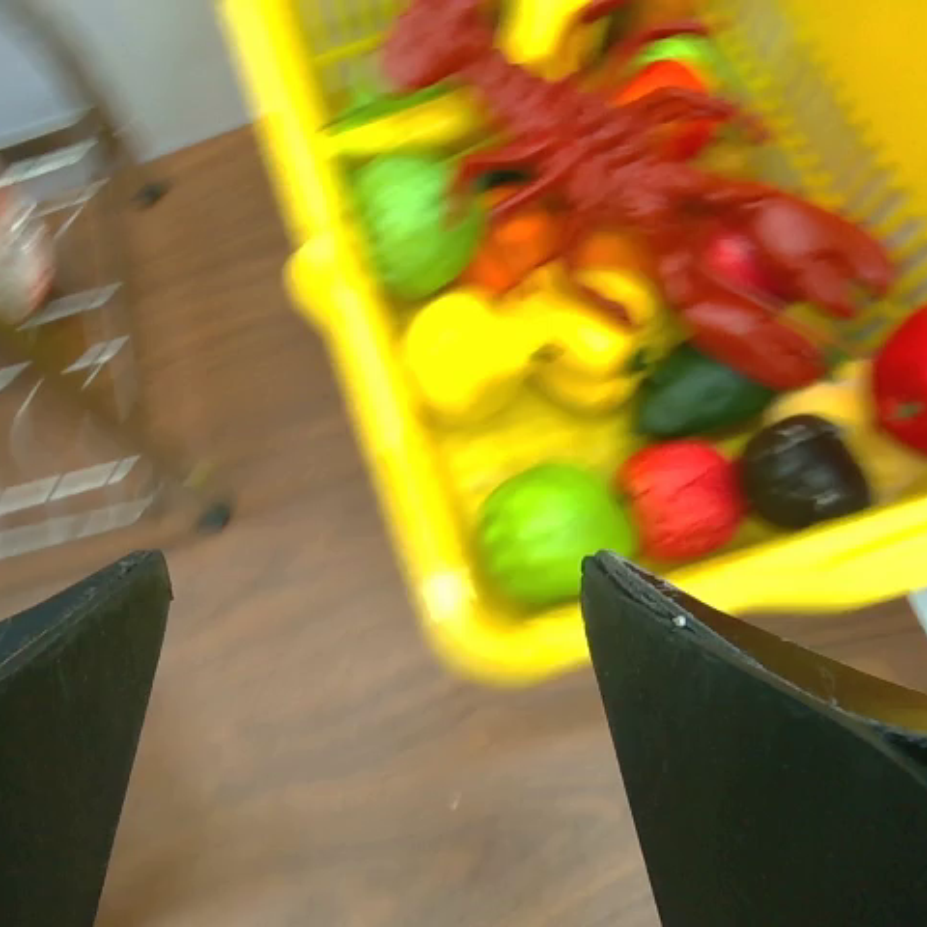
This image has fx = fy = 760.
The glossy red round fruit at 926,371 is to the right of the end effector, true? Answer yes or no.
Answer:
Yes
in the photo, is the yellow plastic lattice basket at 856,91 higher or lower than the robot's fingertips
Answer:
Higher
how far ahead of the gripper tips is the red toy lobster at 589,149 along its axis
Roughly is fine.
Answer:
29 centimetres
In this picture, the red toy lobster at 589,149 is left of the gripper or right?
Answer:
Right
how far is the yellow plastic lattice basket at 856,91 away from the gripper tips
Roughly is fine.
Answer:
41 centimetres
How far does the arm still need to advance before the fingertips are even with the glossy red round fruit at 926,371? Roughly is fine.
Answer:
15 centimetres
